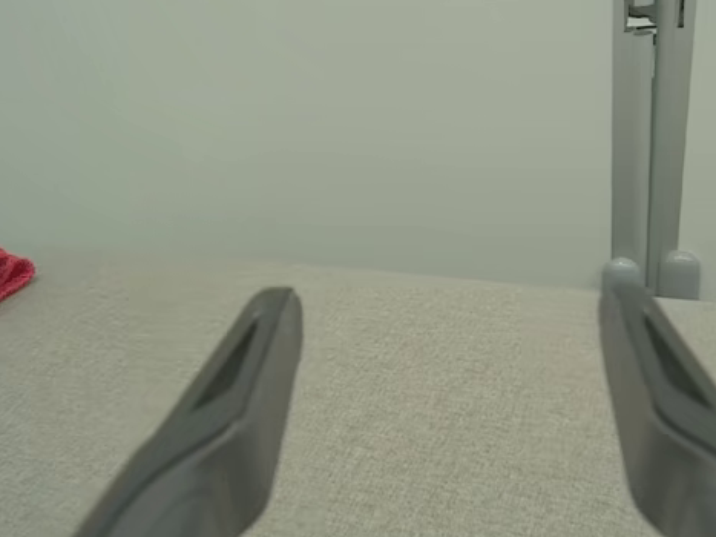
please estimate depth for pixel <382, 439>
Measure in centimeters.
33.9 cm
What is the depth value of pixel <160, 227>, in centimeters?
96.3 cm
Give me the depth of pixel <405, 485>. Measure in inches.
12.3 in
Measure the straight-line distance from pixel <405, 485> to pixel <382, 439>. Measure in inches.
1.2 in
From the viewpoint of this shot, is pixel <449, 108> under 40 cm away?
No
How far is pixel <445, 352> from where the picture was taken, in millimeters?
399 mm
